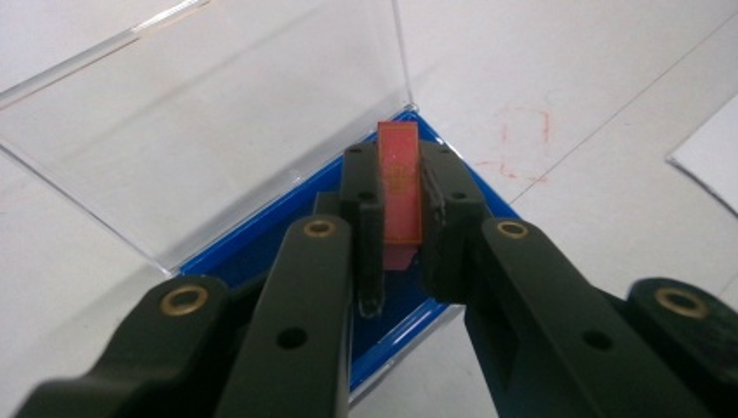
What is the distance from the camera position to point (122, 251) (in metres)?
0.176

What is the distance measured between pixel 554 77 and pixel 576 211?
0.082 metres

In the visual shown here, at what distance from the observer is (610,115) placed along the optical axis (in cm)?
20.6

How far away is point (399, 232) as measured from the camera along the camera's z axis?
10.3 centimetres

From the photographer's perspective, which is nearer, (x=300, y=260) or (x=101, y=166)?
(x=300, y=260)

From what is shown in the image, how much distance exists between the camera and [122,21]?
22.6cm

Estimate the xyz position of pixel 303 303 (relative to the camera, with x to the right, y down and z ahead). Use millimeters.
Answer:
(-10, 15, 60)

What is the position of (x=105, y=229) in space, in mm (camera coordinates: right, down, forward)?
(-127, 9, 180)

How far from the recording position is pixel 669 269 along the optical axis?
176mm

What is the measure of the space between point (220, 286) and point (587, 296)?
6.2 cm

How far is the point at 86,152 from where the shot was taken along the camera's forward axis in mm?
194

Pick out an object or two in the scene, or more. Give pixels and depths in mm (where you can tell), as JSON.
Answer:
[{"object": "small red card", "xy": [401, 178], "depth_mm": 109}, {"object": "blue tray", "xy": [288, 216]}, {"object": "clear lid", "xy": [218, 112]}]

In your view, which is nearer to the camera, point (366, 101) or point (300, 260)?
point (300, 260)

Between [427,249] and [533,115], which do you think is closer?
[427,249]

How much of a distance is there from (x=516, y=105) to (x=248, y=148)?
147mm

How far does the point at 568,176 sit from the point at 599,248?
0.038 metres

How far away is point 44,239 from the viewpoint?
0.178 m

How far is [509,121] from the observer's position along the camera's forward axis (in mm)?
204
